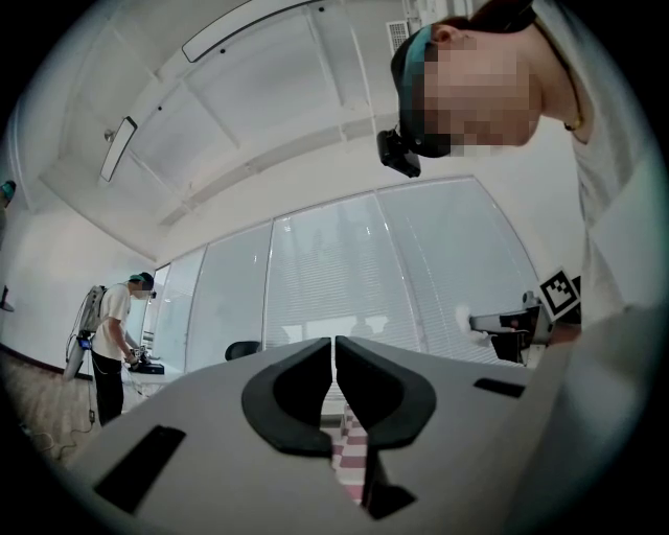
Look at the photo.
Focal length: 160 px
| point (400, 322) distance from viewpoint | 928 mm |
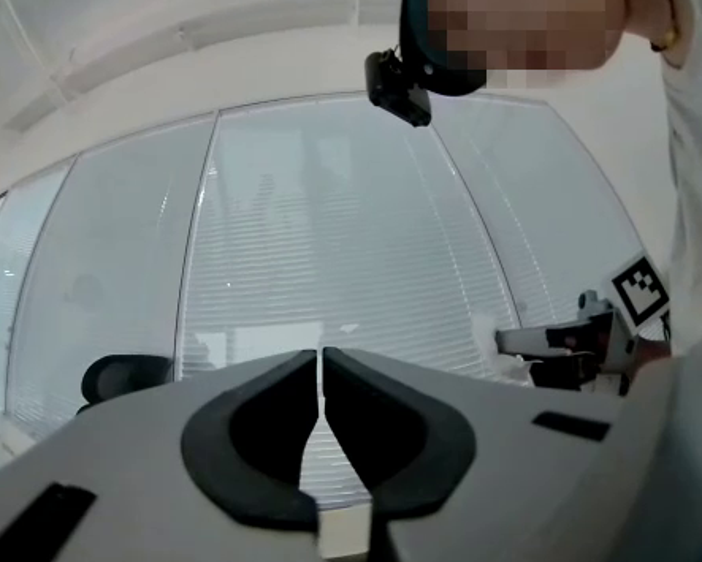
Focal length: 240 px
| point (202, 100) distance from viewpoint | 989 mm |
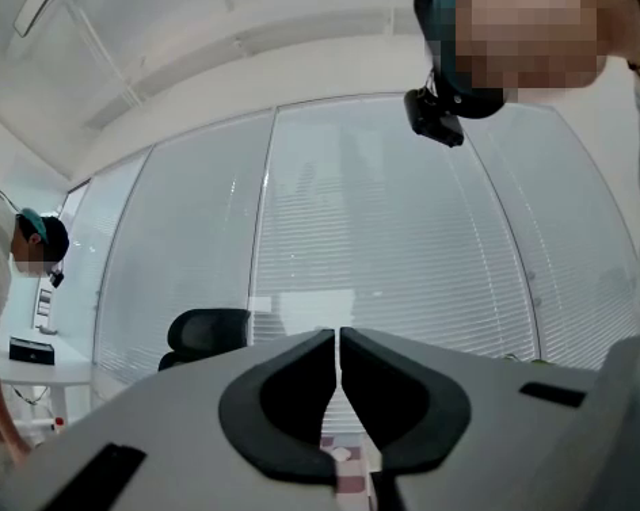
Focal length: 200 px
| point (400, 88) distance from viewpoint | 1009 mm |
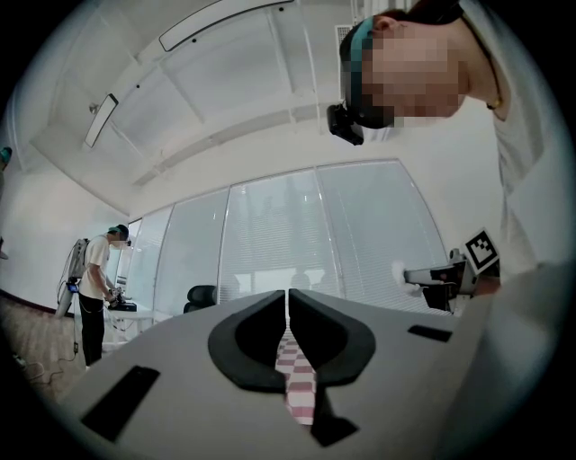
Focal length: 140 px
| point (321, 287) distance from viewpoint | 1023 mm |
